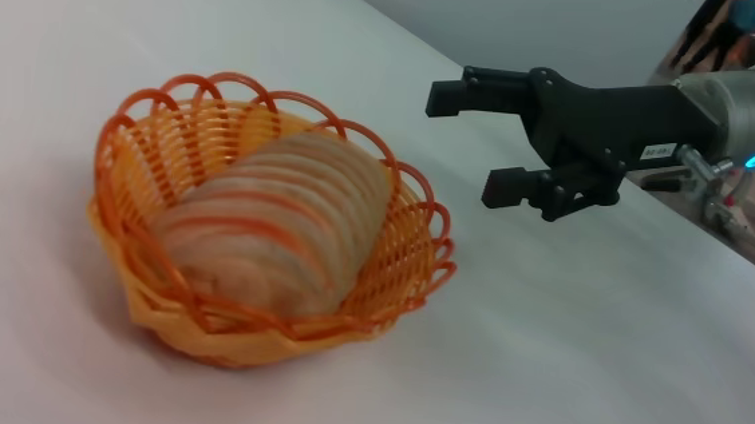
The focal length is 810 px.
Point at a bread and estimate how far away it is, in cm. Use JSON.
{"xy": [275, 236], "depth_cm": 28.0}
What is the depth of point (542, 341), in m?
0.417
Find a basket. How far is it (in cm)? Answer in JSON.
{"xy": [153, 158], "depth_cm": 30.9}
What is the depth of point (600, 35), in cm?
80.1
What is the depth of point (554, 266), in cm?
50.8
